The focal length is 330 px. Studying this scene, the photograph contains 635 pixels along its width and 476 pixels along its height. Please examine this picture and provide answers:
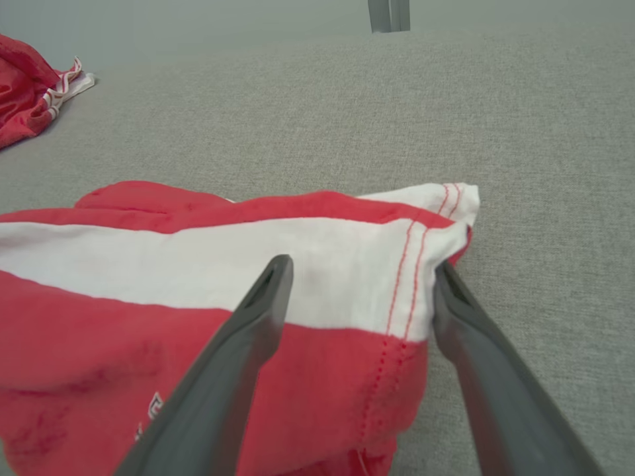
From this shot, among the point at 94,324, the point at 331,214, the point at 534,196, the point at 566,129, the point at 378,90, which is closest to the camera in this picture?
the point at 331,214

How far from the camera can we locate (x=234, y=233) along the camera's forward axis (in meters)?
0.141

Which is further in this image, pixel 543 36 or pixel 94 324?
pixel 543 36

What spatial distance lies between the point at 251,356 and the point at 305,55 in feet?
1.103

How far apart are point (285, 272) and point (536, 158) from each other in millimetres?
172

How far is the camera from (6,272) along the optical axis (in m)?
0.190

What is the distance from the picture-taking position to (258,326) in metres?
0.082

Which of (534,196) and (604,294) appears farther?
(534,196)

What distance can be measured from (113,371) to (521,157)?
23.0cm

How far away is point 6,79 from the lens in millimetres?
388

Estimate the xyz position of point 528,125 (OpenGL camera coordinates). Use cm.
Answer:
(13.7, 7.3, -19.9)

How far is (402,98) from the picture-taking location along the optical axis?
246 mm

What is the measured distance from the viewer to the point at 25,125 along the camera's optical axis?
37.8 cm

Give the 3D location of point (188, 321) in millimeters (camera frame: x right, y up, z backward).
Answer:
(-47, -31, -124)

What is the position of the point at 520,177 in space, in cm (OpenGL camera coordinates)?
(11.7, 3.5, -17.8)

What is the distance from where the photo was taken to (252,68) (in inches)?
13.56

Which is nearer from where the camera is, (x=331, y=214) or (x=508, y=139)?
(x=331, y=214)

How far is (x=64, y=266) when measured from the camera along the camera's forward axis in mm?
179

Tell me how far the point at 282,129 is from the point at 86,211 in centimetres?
14.1

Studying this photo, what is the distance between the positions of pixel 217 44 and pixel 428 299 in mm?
828

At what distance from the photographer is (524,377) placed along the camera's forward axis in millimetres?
61

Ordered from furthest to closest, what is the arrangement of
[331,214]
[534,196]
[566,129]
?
[566,129] → [534,196] → [331,214]

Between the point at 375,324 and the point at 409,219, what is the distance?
0.120 ft
